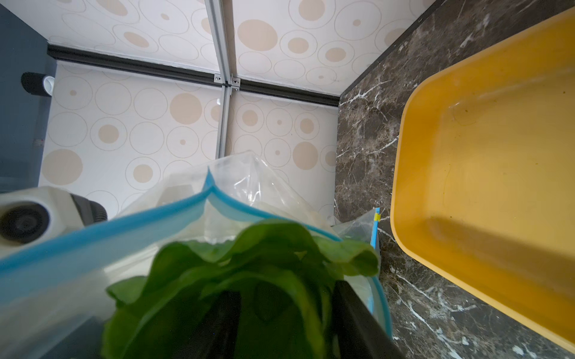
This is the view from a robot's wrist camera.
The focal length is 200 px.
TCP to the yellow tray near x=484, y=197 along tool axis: 6.8 inches.
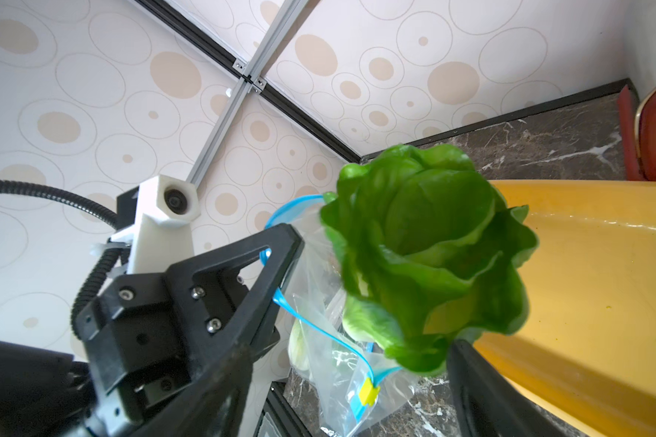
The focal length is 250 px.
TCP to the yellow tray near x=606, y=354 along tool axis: 5.1 inches.
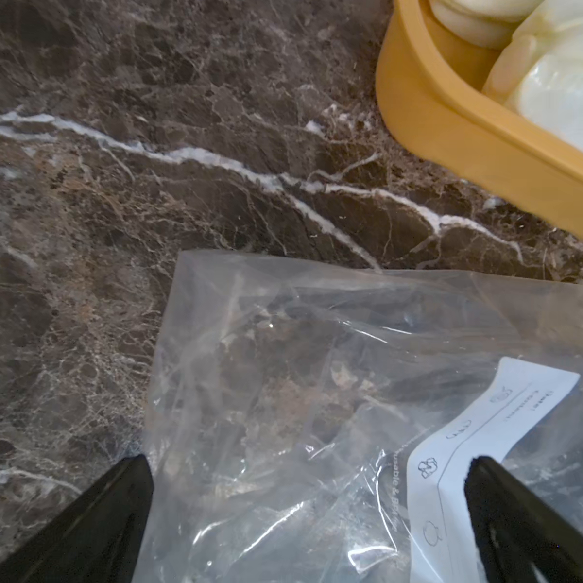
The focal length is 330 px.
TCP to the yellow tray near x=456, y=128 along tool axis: 3.7 inches.
